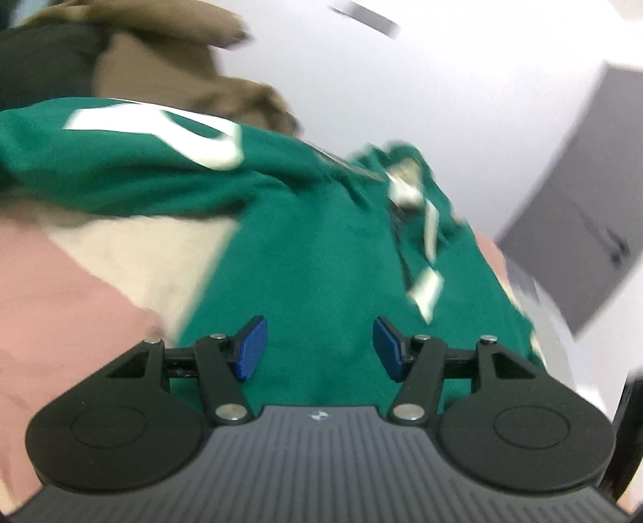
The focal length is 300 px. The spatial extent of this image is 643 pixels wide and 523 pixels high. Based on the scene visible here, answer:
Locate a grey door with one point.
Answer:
[582,225]

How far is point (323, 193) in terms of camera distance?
422 mm

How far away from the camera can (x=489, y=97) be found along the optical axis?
4.289ft

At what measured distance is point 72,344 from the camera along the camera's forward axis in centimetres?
14.1

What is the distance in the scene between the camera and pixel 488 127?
1398 millimetres

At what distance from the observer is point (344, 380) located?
7.92 inches

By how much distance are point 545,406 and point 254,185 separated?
317mm

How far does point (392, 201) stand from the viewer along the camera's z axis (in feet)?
1.772

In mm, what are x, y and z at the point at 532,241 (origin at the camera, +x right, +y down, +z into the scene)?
(1240, -76, 1453)

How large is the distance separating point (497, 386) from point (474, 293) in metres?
0.411

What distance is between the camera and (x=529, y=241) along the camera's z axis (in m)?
1.471

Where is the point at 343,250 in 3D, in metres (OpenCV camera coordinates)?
(0.023, -0.005, 0.314)

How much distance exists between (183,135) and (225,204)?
0.089 m

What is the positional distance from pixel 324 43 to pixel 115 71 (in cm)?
134.7

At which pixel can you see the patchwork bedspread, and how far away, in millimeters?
(72, 289), 170 millimeters

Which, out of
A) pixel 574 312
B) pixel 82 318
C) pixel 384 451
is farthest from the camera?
pixel 574 312

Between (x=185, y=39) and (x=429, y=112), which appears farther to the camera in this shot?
(x=429, y=112)

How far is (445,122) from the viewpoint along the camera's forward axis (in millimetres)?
1427

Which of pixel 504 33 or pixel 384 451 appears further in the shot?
pixel 504 33
